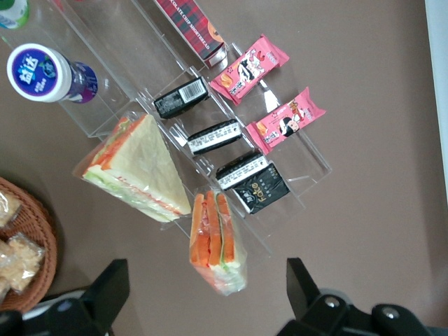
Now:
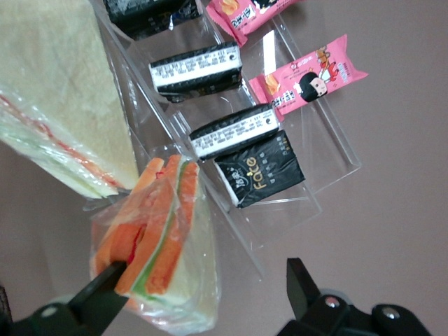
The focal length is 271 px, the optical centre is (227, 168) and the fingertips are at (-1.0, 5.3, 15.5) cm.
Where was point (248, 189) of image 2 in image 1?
[255, 202]
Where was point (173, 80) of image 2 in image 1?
[202, 147]
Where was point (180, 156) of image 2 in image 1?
[213, 191]
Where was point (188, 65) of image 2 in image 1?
[210, 137]
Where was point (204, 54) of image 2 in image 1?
[218, 129]
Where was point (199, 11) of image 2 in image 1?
[209, 94]
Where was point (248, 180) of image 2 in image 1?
[254, 197]
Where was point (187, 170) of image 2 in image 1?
[219, 199]
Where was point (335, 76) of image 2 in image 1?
[303, 117]
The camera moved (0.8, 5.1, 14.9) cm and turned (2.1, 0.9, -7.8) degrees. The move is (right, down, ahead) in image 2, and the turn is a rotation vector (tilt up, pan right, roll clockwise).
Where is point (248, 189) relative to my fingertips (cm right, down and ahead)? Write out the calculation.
Match in image 1: (255, 202)
Lens distortion: small
Without the rotation = (255, 202) rotated by (-2.1, -0.9, 7.8) degrees = (245, 215)
Parallax in y = 215 − 189 = 26 px
Pixels from centre = 215 − 168 = 47 px
Depth = (focal length × move down − pixels from centre × move ahead) / parallax = (271 × 5.1 − 47 × 14.9) / 26 = (1382.1 − 700.3) / 26 = 681.8 / 26 = 26.2 cm
Right of the camera = (x − centre x) × depth / focal length = (248 − 227) × 26.2 / 271 = 2.0 cm
Down from the camera = (y − centre y) × depth / focal length = (189 − 168) × 26.2 / 271 = 2.0 cm
From the fingertips = (right, down, depth) − fingertips = (2.0, 2.0, 26.2) − (-1.0, 5.3, 15.5) = (3.0, -3.3, 10.7) cm
Between the fingers? no
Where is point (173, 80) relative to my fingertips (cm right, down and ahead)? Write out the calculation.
Match in image 1: (202, 147)
Lens distortion: small
Without the rotation = (202, 147) rotated by (-2.1, -0.9, 7.8) degrees = (200, 153)
Parallax in y = 153 − 80 = 73 px
Pixels from centre = 153 − 168 = -15 px
Depth = (focal length × move down − pixels from centre × move ahead) / parallax = (271 × 5.1 − (-15) × 14.9) / 73 = (1382.1 − (-223.5)) / 73 = 1605.6 / 73 = 22.0 cm
Right of the camera = (x − centre x) × depth / focal length = (173 − 227) × 22.0 / 271 = -4.4 cm
Down from the camera = (y − centre y) × depth / focal length = (80 − 168) × 22.0 / 271 = -7.1 cm
From the fingertips = (right, down, depth) − fingertips = (-4.4, -7.1, 22.0) − (-1.0, 5.3, 15.5) = (-3.4, -12.4, 6.5) cm
Between the fingers? no
